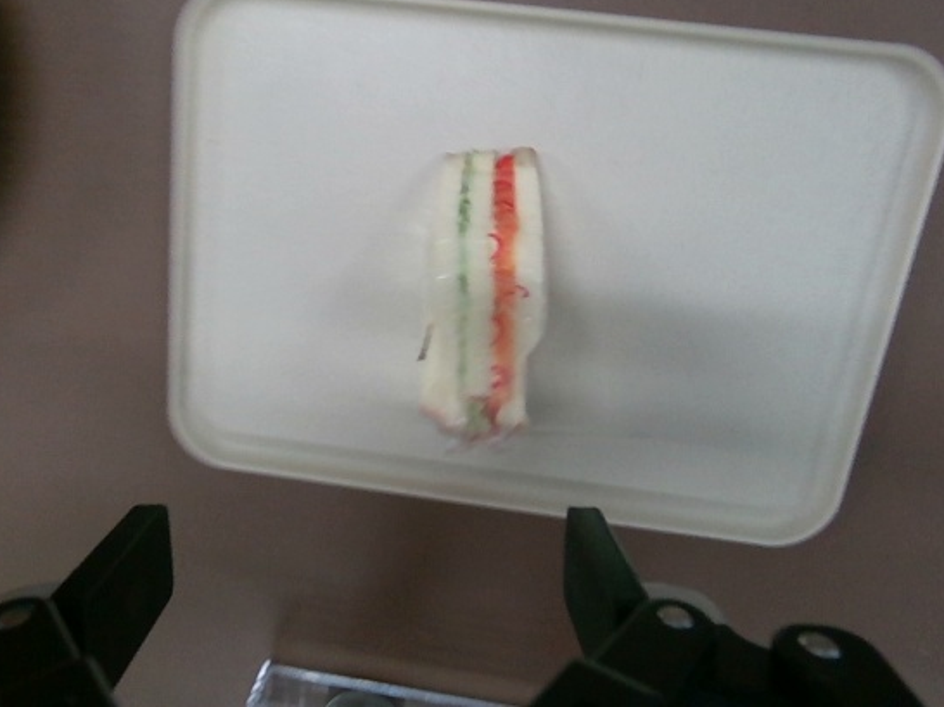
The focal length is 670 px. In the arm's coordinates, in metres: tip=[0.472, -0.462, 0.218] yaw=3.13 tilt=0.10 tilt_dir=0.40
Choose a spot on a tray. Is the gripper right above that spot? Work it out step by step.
Tray: pixel (739, 178)
Going straight down, the gripper lands at: (430, 331)
Offset right in the picture: about 0.156 m
Offset up in the picture: about 0.073 m
Picture right, in the arm's axes = (cos(yaw), sin(yaw)) = (cos(3.13), sin(3.13)) = (-1.000, 0.012)
Picture up, in the arm's axes = (-sin(yaw), cos(yaw)) = (-0.012, -1.000)
Move = offset right * picture right + offset up * picture up = 0.156 * (-1.000, 0.012) + 0.073 * (-0.012, -1.000) = (-0.157, -0.071) m
New position = tip + move = (0.472, -0.462) + (-0.157, -0.071) = (0.315, -0.533) m
Distance to move = sqrt((-0.157)^2 + (-0.071)^2) = 0.172 m
Lined up (within 0.02 m)? 0.172 >= 0.02, so no
